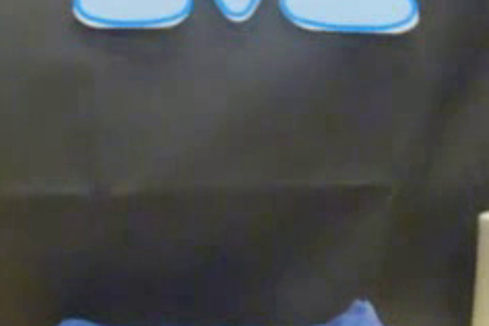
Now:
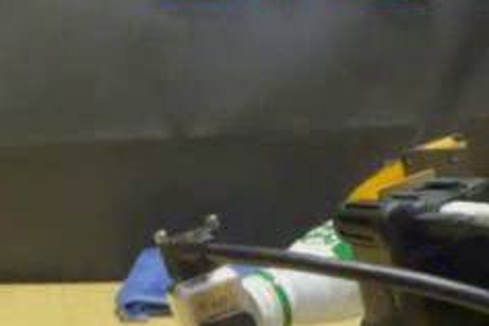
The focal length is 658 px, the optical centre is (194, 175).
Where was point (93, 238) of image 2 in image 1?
[7, 303]
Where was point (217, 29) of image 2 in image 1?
[151, 69]
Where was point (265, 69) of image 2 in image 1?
[204, 115]
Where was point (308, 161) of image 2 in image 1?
[261, 227]
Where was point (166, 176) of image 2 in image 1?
[88, 239]
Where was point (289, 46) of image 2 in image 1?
[234, 89]
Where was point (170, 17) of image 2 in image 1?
[97, 54]
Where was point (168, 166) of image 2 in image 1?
[85, 226]
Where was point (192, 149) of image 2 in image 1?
[114, 207]
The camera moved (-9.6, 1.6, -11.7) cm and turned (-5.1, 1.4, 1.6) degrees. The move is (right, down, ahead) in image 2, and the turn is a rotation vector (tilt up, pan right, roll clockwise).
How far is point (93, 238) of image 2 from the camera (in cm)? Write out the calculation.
In image 1: (7, 303)
Lens distortion: too large to triangulate
Depth ≈ 80.0 cm
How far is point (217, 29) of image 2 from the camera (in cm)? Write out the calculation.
In image 1: (151, 69)
Lens distortion: too large to triangulate
Depth ≈ 77.3 cm
